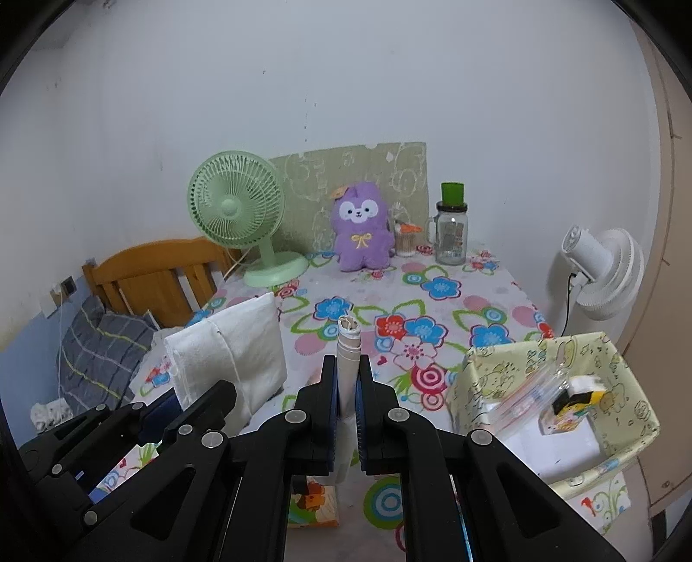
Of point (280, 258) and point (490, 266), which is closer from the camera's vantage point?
point (490, 266)

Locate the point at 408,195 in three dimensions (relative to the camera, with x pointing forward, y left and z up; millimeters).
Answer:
(649, -170, 265)

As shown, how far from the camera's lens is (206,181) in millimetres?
446

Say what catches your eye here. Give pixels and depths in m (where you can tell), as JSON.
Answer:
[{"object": "yellow fabric box", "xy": [565, 355], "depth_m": 0.213}, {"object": "clear packet", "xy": [532, 396]}, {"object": "rolled beige cloth", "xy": [348, 359], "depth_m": 0.101}]

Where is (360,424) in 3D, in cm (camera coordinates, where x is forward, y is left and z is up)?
(7.9, -0.5, -4.2)

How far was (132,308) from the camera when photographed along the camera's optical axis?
920 mm

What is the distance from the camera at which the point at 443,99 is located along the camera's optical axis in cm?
49.7

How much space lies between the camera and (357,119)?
1.823 feet

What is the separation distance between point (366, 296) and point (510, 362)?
0.324 m

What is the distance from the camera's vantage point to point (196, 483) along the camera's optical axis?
4.7cm

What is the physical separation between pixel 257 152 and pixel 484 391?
0.727m

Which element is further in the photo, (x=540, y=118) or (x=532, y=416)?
(x=540, y=118)

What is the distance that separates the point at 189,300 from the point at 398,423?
101.5 cm

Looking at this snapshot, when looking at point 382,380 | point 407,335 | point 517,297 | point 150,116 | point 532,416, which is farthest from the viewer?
point 150,116

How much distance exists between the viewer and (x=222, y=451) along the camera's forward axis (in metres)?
0.060

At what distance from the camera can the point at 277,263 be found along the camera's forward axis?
66.3 centimetres

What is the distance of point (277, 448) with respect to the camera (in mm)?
64

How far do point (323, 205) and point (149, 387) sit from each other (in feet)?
1.955
